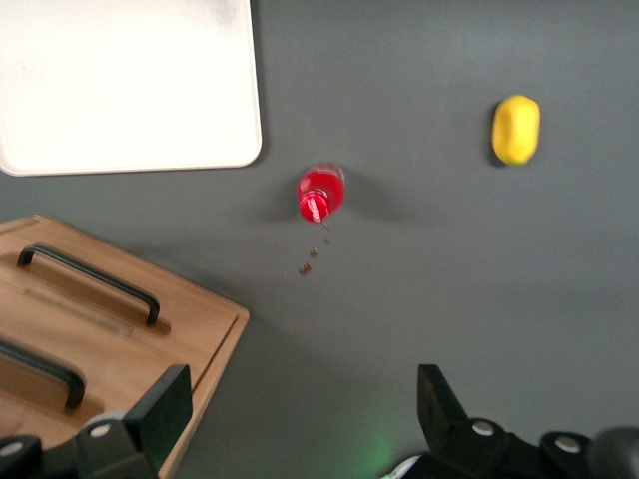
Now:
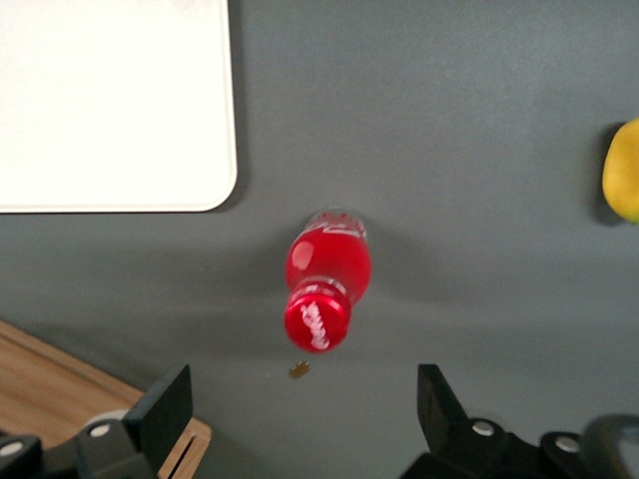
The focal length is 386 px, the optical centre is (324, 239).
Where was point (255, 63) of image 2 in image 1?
[270, 69]
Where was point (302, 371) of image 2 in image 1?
[307, 271]
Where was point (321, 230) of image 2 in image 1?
[316, 171]
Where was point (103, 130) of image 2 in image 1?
[173, 115]
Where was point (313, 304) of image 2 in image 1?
[312, 199]
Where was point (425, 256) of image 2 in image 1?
[383, 191]
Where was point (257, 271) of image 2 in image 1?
[275, 205]
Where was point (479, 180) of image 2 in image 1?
[415, 140]
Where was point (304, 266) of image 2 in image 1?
[307, 188]
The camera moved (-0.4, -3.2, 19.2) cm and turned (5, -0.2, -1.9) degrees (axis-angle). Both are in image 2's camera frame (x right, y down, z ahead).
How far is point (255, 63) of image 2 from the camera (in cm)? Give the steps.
In image 1: (270, 69)
Lens distortion: small
Without the rotation = (270, 69) rotated by (-5, 0.2, 1.9) degrees = (278, 106)
Shift in y = 106 - 63 = 43 px
Pixels from centre = 106 - 239 = -133 px
Depth = (focal length × move down - pixels from centre × move ahead) / shift = (386 × (-3.2) - (-133) × 19.2) / 43 = (-1235.2 - (-2553.6)) / 43 = 1318.4 / 43 = 30.7 cm
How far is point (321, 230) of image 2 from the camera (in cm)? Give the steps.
In image 1: (316, 171)
Lens distortion: small
Without the rotation = (316, 171) rotated by (-5, 0.2, 1.9) degrees = (319, 205)
Shift in y = 205 - 230 = -25 px
Pixels from centre = 205 - 239 = -34 px
Depth = (focal length × move down - pixels from centre × move ahead) / shift = (386 × (-3.2) - (-34) × 19.2) / (-25) = (-1235.2 - (-652.8)) / (-25) = -582.4 / (-25) = 23.3 cm
